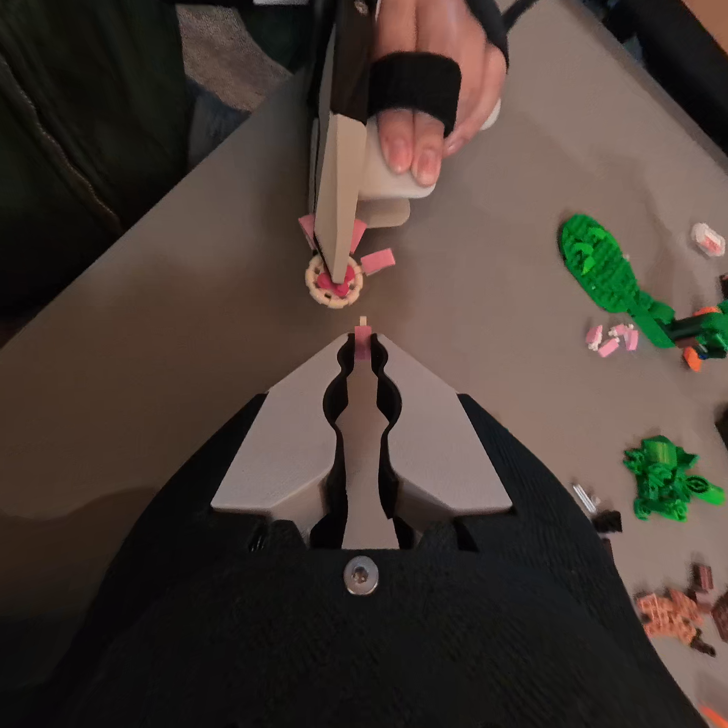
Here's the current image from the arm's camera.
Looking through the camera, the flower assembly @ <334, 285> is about 0.147 metres away.
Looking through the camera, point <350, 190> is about 0.131 metres away.
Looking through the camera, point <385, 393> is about 0.104 metres away.
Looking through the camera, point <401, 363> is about 0.111 metres away.
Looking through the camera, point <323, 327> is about 0.185 metres away.
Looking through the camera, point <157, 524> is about 0.062 metres away.
